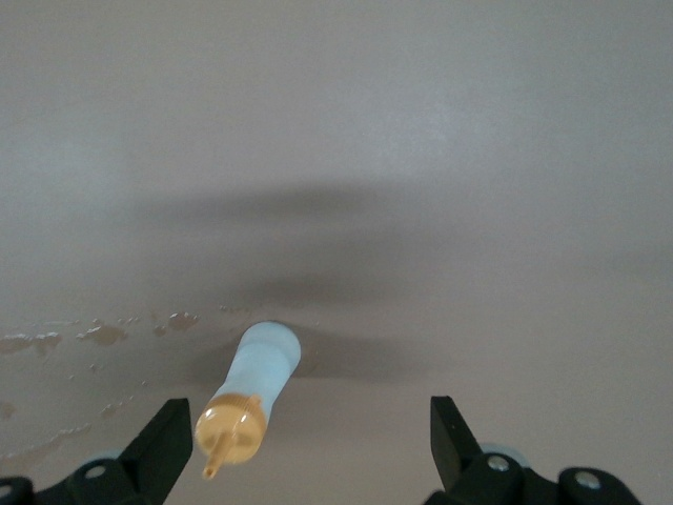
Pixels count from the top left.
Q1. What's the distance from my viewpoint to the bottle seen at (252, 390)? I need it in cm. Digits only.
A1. 32.4

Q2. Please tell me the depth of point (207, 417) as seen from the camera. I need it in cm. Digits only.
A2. 30.5

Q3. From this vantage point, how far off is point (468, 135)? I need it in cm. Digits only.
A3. 41.3

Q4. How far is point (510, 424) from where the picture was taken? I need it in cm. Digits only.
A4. 47.9

